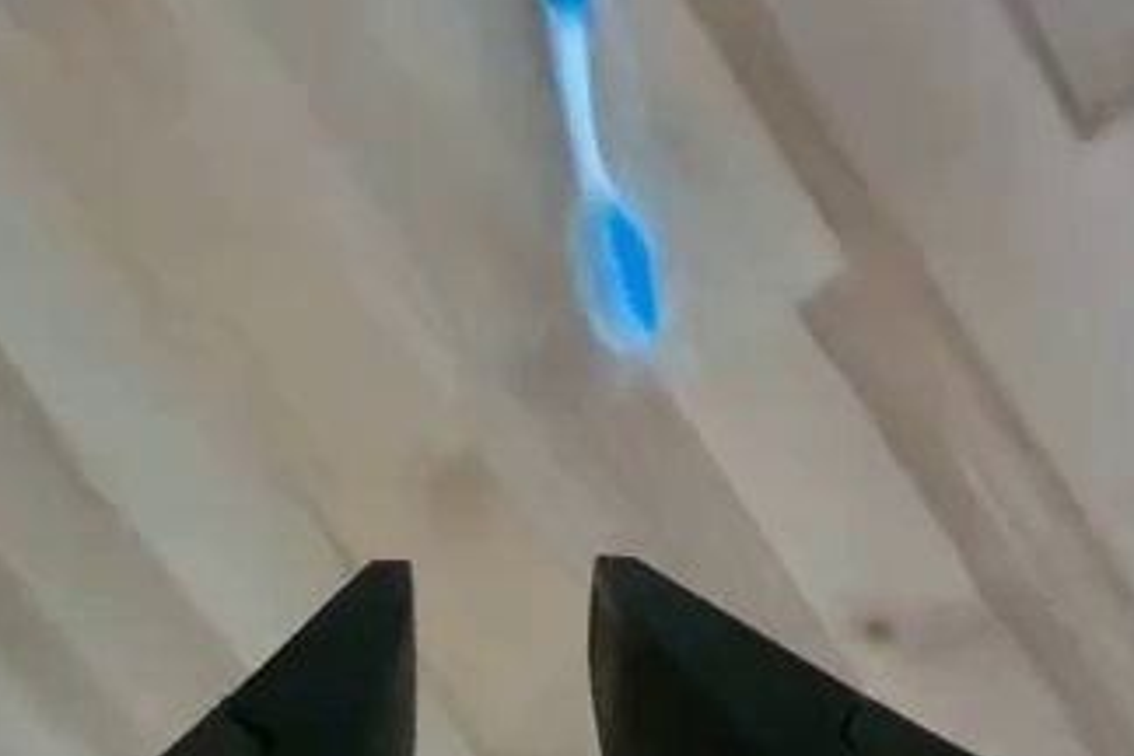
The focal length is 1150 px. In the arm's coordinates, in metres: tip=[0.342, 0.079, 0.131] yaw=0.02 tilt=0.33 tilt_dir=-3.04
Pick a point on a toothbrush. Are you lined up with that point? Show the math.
Toothbrush: at (610, 243)
Where the gripper would land: (688, 275)
Gap right in the image ≈ -0.016 m
Gap up in the image ≈ 0.006 m
Image right, in the arm's axes = (cos(yaw), sin(yaw)) = (cos(0.02), sin(0.02)) = (1.000, 0.020)
Image up, in the arm's axes = (-sin(yaw), cos(yaw)) = (-0.020, 1.000)
Move = gap right × image right + gap up × image up = -0.016 × (1.000, 0.020) + 0.006 × (-0.020, 1.000) = (-0.016, 0.006) m
New position = tip + move = (0.342, 0.079) + (-0.016, 0.006) = (0.326, 0.085) m
Distance to move = √((-0.016)² + 0.006²) = 0.017 m
Lined up (within 0.02 m)? 0.017 < 0.02, so yes
